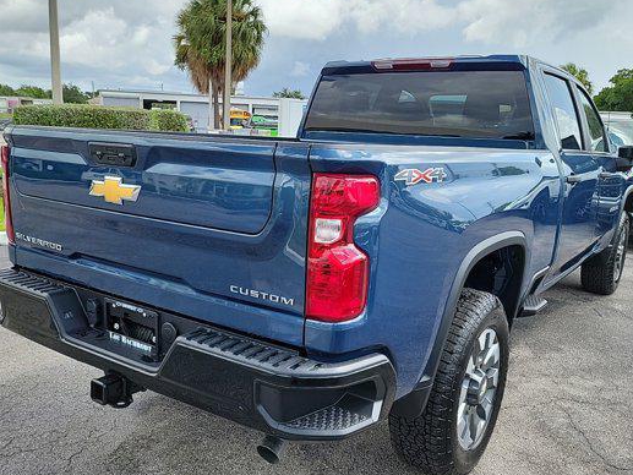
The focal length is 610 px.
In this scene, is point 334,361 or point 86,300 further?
point 86,300

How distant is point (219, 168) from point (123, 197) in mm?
515

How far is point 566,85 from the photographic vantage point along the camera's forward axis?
4481 mm

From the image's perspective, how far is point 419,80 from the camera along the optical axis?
3.99 metres

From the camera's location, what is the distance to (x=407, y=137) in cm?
394

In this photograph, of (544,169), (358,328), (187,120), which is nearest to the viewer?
(358,328)

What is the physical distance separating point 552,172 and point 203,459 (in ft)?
8.11

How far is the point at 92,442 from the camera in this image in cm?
300

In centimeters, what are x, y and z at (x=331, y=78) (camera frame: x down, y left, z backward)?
(-115, -11, -443)

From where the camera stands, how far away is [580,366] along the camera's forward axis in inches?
171

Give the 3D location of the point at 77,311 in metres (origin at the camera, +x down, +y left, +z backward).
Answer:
(0.33, 1.07, -2.69)

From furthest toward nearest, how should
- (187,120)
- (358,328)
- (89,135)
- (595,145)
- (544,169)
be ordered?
(187,120) > (595,145) > (544,169) > (89,135) > (358,328)

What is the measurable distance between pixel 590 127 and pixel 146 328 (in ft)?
12.9

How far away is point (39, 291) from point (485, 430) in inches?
86.4

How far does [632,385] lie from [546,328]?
1.17m

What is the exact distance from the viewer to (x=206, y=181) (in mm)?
2184

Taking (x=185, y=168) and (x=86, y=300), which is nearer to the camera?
(x=185, y=168)

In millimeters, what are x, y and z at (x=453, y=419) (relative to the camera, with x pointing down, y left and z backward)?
(774, -583, -2562)

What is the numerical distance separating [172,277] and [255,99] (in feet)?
198

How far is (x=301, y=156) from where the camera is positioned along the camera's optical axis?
195 centimetres

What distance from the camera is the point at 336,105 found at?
436 cm

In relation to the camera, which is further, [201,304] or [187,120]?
[187,120]

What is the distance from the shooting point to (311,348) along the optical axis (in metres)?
1.99
